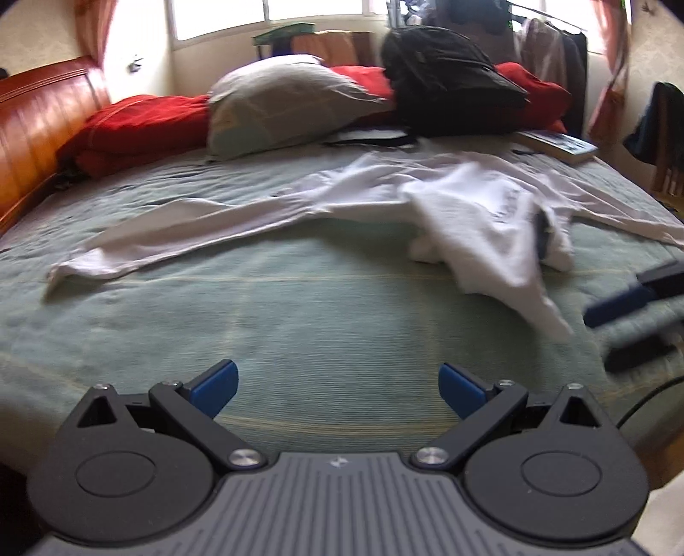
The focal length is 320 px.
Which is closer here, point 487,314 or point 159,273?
point 487,314

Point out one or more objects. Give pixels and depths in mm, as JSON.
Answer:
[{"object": "grey pillow", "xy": [282, 103], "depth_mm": 651}, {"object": "green bedspread", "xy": [299, 308], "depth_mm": 264}, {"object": "black backpack", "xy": [449, 90], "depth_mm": 558}, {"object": "book", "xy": [556, 143], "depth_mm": 630}, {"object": "shirt", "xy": [470, 214], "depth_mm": 250}]

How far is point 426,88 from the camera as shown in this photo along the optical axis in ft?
1.913

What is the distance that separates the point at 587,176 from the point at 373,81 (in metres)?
0.699

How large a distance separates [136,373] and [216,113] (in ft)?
2.351

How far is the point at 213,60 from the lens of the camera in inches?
73.87

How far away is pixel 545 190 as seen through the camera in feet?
1.362

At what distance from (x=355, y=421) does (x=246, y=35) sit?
266.8 cm

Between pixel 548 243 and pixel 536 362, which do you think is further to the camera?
pixel 548 243

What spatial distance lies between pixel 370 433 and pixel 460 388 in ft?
0.280

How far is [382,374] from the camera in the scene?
0.211 metres

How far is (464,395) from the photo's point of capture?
11.4cm

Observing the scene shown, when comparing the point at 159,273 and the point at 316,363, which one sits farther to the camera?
the point at 159,273

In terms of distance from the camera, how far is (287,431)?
0.604ft

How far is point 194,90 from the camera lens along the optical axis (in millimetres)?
2010

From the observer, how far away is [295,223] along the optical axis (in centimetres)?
37.3

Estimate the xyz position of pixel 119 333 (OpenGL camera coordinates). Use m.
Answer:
(-0.208, -0.043, -0.249)

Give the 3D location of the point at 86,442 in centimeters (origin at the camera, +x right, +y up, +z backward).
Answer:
(-5.7, -3.5, -4.9)
